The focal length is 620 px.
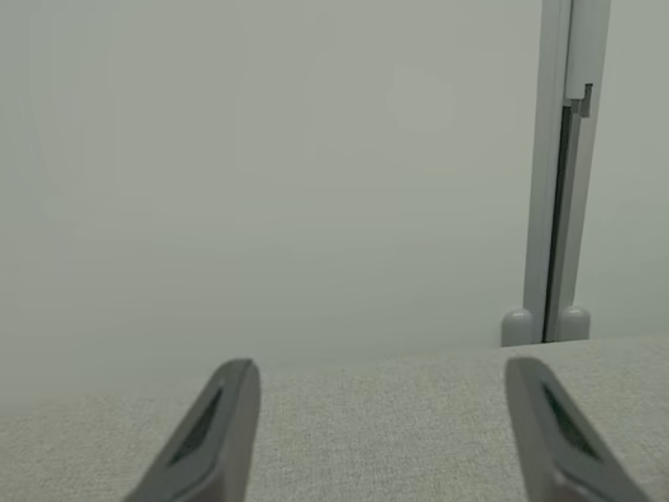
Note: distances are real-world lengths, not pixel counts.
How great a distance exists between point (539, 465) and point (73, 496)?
306mm

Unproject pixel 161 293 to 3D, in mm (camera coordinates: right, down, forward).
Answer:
(-199, 52, 746)

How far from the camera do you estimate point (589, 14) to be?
0.649 m

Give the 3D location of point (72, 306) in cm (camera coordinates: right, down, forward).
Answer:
(-30.1, 6.6, 74.8)

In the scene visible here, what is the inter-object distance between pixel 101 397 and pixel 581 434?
0.412 meters

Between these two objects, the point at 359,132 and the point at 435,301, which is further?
the point at 435,301

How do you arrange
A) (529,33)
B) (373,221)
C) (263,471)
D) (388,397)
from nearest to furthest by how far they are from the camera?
(263,471) → (388,397) → (529,33) → (373,221)

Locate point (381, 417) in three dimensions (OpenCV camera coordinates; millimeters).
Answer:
(28, 100, 362)

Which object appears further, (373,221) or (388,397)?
(373,221)

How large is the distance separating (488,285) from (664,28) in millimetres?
333

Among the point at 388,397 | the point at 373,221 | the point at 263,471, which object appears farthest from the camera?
the point at 373,221

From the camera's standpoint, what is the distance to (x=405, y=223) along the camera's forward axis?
2.367 ft

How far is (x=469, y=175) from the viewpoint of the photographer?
70.4 centimetres

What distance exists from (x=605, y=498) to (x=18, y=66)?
0.711 m

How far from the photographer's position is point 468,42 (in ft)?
2.156

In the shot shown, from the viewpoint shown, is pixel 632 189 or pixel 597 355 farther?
pixel 632 189

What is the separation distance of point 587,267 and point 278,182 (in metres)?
0.385

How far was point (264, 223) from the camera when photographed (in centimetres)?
71.9

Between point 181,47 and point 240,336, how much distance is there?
1.068ft

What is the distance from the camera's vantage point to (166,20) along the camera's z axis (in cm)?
64.9

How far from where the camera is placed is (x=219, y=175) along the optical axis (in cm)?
69.9

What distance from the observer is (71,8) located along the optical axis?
64.4cm

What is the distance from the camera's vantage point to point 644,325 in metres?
0.768
